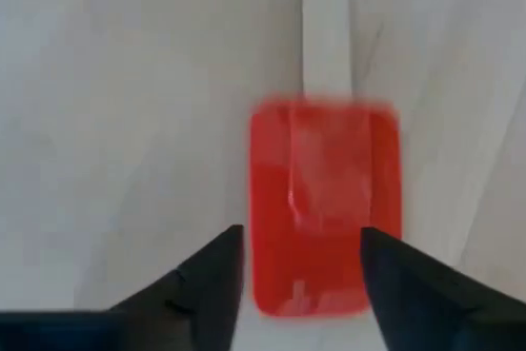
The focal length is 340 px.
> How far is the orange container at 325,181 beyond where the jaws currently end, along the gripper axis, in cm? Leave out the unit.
1.4
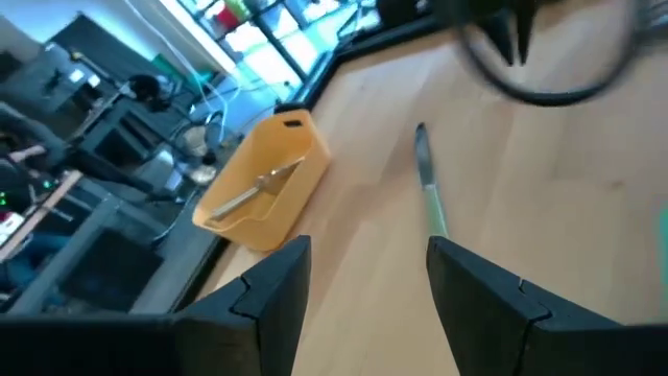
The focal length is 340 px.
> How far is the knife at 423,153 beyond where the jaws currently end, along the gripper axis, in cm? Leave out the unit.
29.9
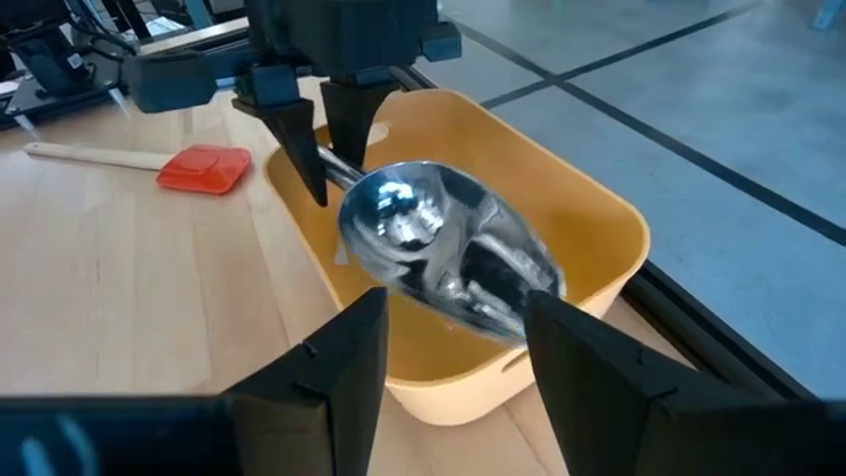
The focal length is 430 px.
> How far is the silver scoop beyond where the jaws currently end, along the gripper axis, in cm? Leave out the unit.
6.5
